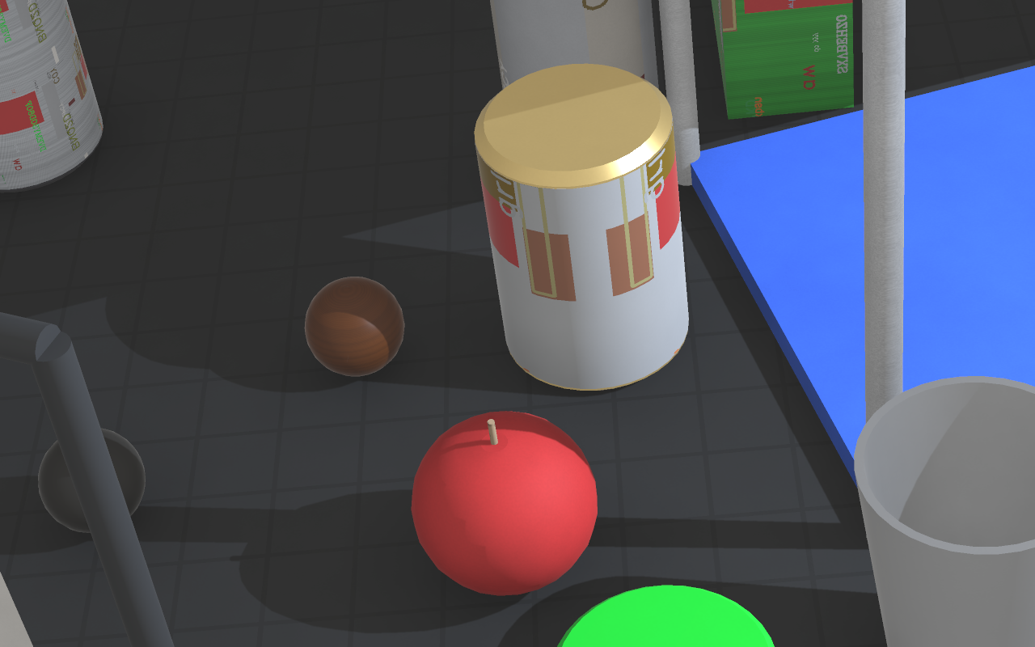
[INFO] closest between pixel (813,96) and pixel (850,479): Pixel (850,479)
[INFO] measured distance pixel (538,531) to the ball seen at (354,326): 5.7 inches
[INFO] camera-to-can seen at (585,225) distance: 31.4 inches
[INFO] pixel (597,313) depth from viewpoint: 32.6 inches
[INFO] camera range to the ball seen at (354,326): 33.6 inches
